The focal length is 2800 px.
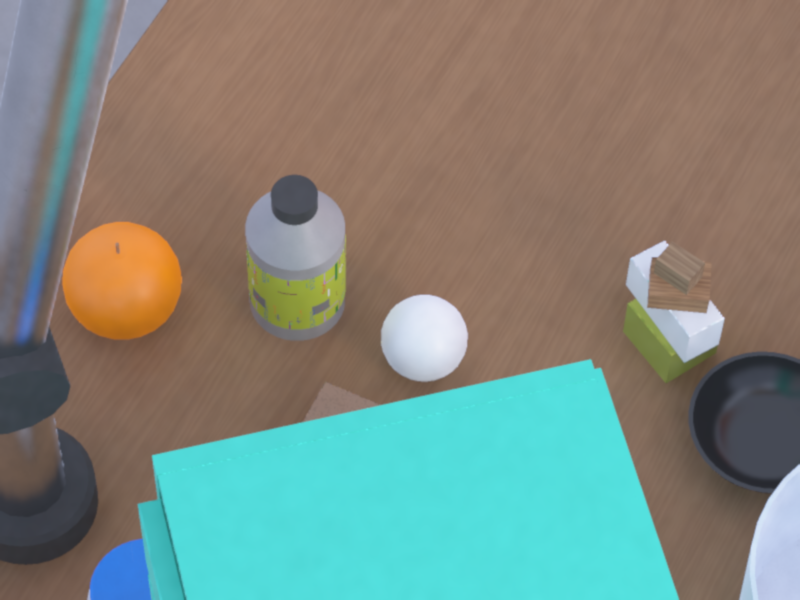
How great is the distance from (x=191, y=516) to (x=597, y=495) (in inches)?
7.70

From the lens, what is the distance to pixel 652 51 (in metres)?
1.996

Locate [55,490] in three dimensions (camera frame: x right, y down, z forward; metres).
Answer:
(-0.216, 0.119, 1.755)

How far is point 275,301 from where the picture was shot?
183.1 cm

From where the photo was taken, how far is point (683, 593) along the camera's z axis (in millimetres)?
1780

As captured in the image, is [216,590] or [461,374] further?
[461,374]

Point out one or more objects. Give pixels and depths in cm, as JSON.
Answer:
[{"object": "bowl", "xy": [749, 419], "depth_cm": 184.0}, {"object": "bottle", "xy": [296, 260], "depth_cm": 179.0}]

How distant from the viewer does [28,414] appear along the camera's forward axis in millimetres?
1632

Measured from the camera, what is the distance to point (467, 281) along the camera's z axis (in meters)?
1.895

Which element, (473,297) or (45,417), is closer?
(45,417)

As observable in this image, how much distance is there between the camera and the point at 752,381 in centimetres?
184.7

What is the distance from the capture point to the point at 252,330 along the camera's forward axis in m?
1.873

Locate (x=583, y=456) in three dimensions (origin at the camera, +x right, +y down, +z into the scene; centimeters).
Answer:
(8.9, 7.6, 136.3)

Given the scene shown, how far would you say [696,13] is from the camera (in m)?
2.013

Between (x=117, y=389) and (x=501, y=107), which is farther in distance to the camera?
(x=501, y=107)

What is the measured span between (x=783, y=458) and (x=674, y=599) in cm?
51.7

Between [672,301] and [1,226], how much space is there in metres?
0.487

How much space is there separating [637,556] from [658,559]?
10 millimetres
